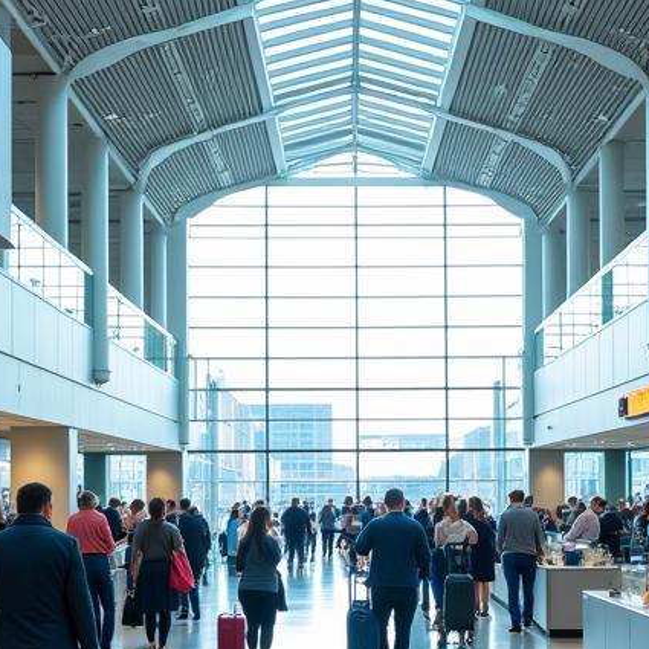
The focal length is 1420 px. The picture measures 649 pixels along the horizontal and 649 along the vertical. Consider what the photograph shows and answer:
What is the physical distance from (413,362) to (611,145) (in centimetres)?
1446

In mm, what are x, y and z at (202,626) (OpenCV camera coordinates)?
(-1700, 4208, 19523)

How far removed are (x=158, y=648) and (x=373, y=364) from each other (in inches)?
981

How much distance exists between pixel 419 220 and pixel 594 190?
352 inches

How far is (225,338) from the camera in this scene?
132 ft

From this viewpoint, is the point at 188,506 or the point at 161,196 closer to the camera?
the point at 188,506

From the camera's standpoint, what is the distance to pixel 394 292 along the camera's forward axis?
40.3 m

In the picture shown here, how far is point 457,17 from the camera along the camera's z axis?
23.8m

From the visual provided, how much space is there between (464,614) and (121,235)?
57.4ft

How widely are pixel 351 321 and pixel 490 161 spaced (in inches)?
311

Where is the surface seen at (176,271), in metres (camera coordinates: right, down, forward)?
(-3.87, -1.37, 37.50)

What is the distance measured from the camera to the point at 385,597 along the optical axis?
41.7 feet

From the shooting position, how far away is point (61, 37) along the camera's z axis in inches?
821

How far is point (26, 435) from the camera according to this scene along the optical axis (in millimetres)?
22576

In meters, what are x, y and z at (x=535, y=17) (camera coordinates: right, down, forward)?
(3.16, -4.57, 21.57)

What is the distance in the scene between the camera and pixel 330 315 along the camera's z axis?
40478 millimetres

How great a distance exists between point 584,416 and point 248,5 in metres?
10.3

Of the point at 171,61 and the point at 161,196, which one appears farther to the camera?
the point at 161,196

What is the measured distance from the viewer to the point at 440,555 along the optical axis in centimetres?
1930

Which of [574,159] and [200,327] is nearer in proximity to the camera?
[574,159]

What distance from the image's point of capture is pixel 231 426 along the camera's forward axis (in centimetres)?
3978

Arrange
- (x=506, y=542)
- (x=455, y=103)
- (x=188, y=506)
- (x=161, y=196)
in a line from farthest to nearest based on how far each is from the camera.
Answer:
(x=161, y=196), (x=455, y=103), (x=188, y=506), (x=506, y=542)

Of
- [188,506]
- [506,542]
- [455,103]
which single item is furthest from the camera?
[455,103]
